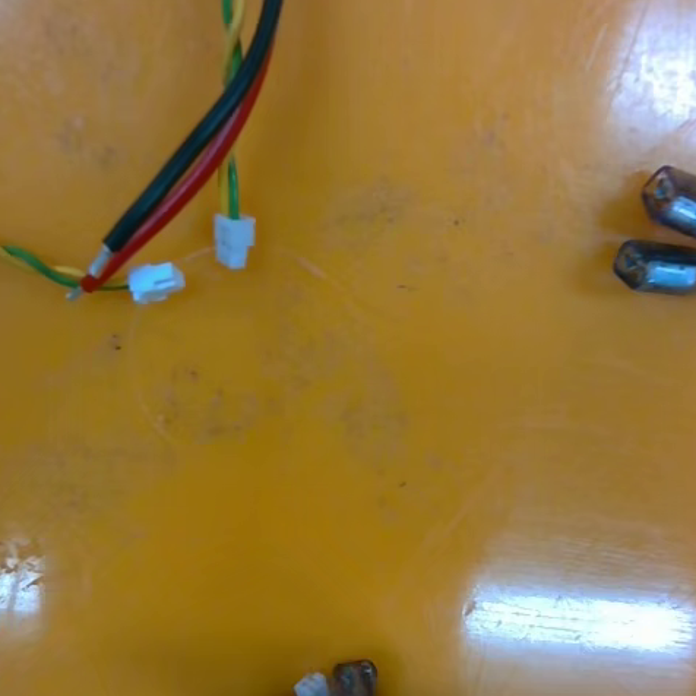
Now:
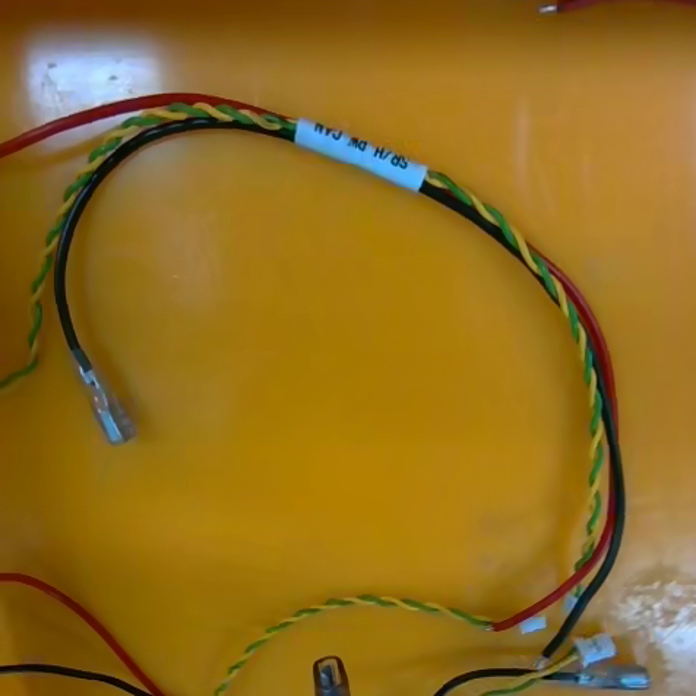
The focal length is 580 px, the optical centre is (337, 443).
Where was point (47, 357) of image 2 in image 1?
out of view
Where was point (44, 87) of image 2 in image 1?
out of view
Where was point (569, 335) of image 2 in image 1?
out of view
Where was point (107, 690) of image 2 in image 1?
out of view
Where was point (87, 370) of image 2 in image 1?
out of view
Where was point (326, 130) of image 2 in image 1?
out of view
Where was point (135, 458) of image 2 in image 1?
out of view
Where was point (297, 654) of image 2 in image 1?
out of view
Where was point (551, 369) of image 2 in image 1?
out of view
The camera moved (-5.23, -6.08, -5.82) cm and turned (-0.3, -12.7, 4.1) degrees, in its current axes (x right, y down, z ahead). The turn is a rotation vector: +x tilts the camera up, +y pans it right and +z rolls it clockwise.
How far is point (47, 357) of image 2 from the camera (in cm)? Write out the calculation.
Same point in image 1: out of view, so can't triangulate
Depth by eye ≈ 12.2 cm
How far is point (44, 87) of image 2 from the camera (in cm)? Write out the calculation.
Same point in image 1: out of view, so can't triangulate
Depth by eye ≈ 10.2 cm
